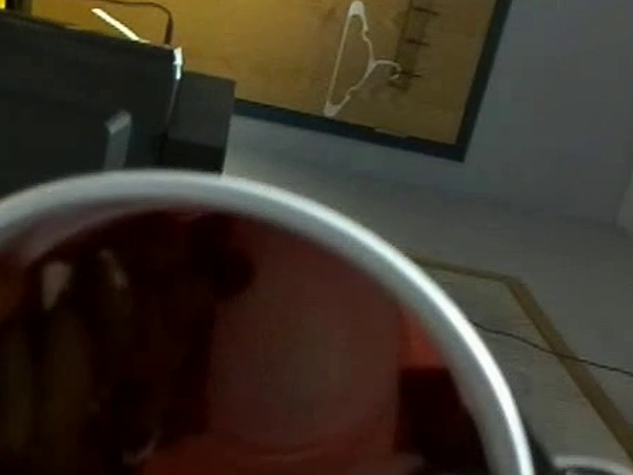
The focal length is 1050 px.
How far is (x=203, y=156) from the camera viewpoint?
1.047 metres

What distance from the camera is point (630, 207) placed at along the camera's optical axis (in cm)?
372.4

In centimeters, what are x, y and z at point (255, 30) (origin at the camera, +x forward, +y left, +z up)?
(361.6, 21.1, 69.2)

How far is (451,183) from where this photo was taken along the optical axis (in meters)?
3.712

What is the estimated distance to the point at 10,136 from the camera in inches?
37.65

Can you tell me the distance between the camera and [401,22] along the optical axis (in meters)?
3.622

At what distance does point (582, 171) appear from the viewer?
12.186 ft

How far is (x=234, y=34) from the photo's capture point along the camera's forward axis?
3617 millimetres

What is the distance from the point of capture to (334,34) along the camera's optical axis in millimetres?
3624

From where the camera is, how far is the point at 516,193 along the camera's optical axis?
3719mm
